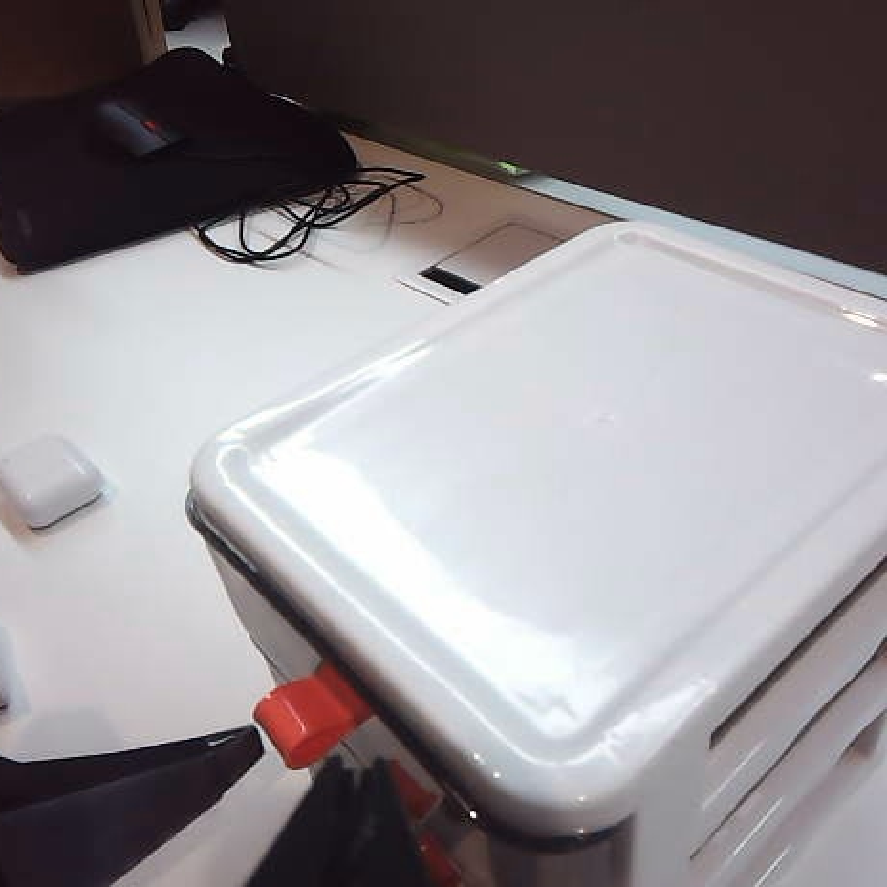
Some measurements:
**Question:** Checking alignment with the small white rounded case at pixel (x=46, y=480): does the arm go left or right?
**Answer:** left

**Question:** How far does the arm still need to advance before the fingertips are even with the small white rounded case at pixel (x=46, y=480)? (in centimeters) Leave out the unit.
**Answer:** 30

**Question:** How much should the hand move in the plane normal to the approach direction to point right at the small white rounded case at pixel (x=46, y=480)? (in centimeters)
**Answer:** left: 19, then down: 16

